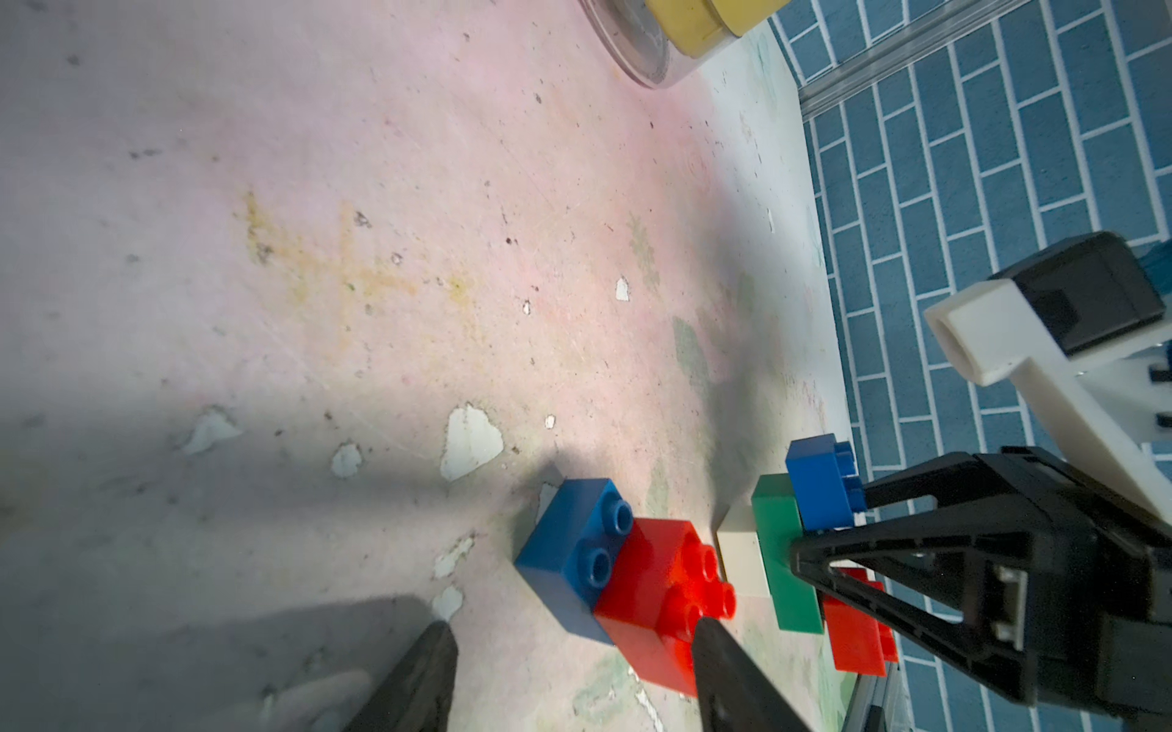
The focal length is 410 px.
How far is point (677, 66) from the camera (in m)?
0.20
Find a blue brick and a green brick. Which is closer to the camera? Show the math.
Blue brick: pixel (567, 555), depth ≈ 10.6 cm
Green brick: pixel (775, 504), depth ≈ 19.2 cm
Comparison: 10.6 < 19.2
Closer: blue brick
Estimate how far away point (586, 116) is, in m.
0.17
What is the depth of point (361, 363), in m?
0.09
